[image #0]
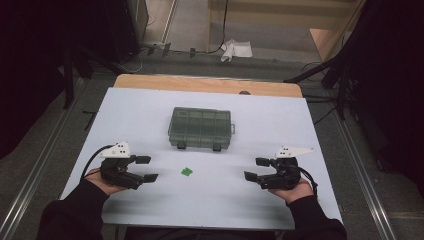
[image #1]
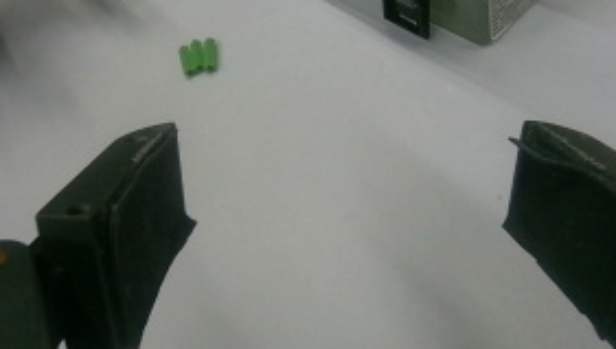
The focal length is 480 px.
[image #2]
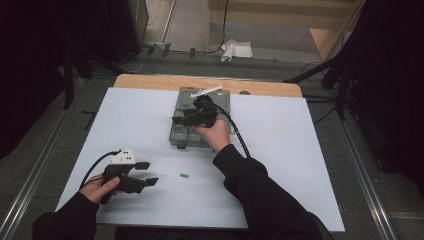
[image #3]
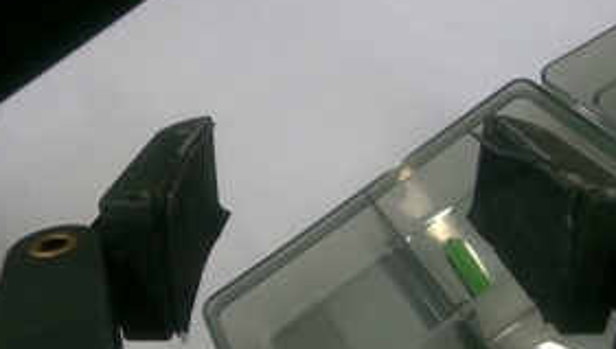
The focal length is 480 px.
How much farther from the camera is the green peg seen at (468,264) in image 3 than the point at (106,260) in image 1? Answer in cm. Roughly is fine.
10 centimeters
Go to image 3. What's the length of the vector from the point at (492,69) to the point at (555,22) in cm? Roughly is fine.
about 4 centimeters
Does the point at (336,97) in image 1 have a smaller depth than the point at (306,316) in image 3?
no
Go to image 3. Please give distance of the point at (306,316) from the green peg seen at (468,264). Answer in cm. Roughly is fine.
about 6 centimeters
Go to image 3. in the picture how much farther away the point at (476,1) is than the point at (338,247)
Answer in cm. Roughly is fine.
about 7 centimeters
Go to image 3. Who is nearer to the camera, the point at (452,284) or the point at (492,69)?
the point at (452,284)
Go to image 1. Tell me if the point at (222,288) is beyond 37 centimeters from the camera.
no
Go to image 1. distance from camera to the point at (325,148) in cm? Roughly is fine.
about 21 centimeters
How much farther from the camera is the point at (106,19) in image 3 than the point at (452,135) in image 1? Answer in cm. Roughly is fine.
23 centimeters
